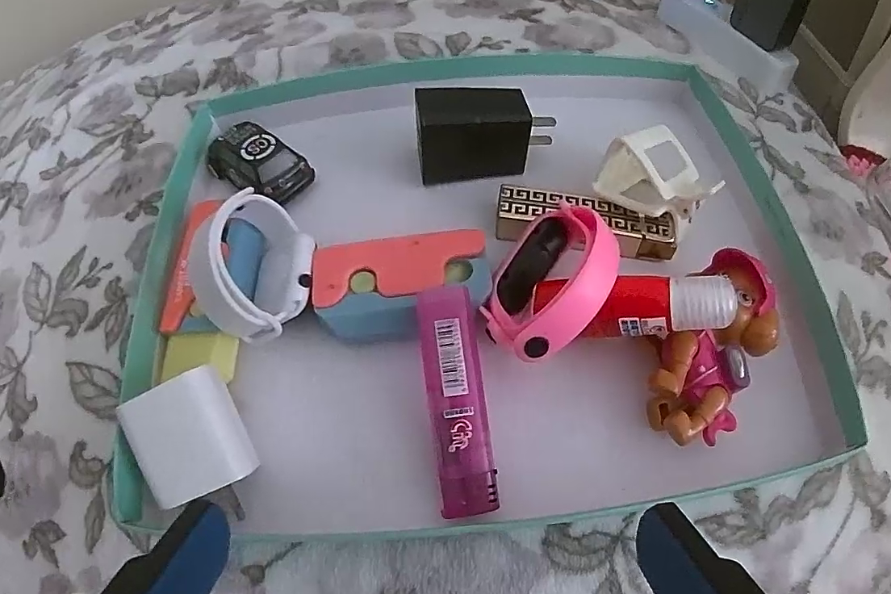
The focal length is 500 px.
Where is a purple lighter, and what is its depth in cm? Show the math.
Pixel: (460, 399)
Opposite edges: (427, 405), (485, 398)
Size in the image = √((485 − 427)² + (405 − 398)²) = 58 px
Actual size ≈ 2.0 cm
Distance = focal length × actual size ÷ size in the image = 500 × 2.0 ÷ 58 = 17.2 cm
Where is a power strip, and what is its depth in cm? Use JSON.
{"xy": [726, 32], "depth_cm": 26.0}
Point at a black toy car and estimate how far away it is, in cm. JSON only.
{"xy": [261, 165], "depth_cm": 21.6}
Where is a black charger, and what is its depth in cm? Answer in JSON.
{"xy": [476, 136], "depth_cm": 20.8}
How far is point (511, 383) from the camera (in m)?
0.193
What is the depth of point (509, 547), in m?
0.171
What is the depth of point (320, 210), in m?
0.235
